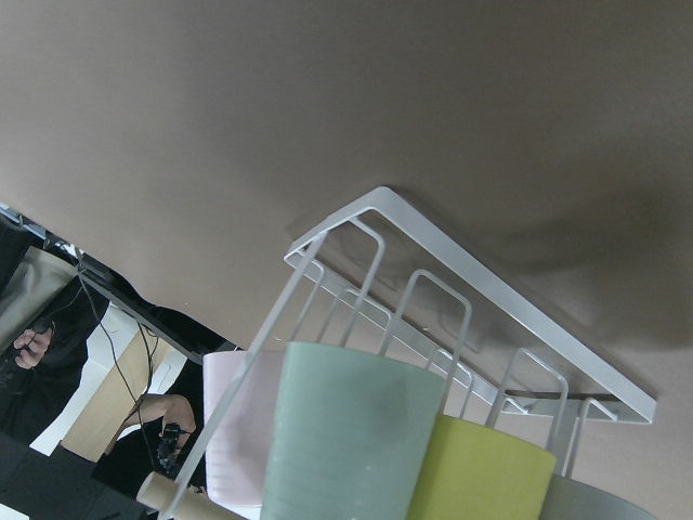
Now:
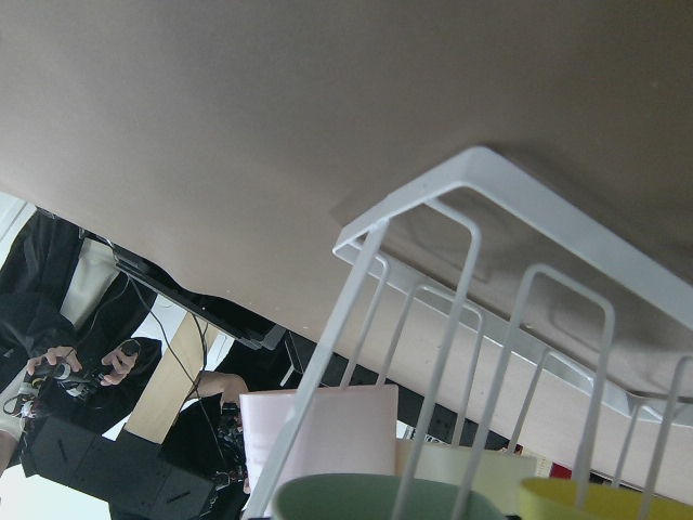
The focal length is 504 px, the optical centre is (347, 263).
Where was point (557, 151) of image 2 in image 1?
[424, 192]
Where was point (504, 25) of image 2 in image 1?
[388, 118]
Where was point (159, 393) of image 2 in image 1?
[100, 411]
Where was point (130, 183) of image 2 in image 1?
[121, 196]
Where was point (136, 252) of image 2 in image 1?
[104, 262]
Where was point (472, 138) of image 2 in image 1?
[380, 180]
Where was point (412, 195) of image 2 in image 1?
[341, 215]
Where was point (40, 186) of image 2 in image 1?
[28, 190]
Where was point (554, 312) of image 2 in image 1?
[441, 316]
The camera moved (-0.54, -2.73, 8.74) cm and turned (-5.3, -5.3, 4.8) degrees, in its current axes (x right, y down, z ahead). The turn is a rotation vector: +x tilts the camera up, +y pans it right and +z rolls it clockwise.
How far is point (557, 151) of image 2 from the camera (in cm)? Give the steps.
Match in image 1: (424, 192)
Lens distortion: small
Without the rotation = (424, 192) rotated by (5.3, 5.3, -4.8) degrees = (466, 133)
Shift in x = 466 - 557 = -91 px
Pixels from centre = 466 - 347 = 119 px
Depth = (focal length · move right - pixels from centre · move ahead) / shift = (504 · (-0.54) - 119 · 8.74) / (-91) = (-272.16 - 1040.06) / (-91) = -1312.22 / (-91) = 14.4 cm
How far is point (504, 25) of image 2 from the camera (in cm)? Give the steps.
Match in image 1: (388, 118)
Lens distortion: small
Without the rotation = (388, 118) rotated by (5.3, 5.3, -4.8) degrees = (423, 59)
Shift in x = 423 - 504 = -81 px
Pixels from centre = 423 - 347 = 76 px
Depth = (focal length · move right - pixels from centre · move ahead) / shift = (504 · (-0.54) - 76 · 8.74) / (-81) = (-272.16 - 664.24) / (-81) = -936.4 / (-81) = 11.6 cm
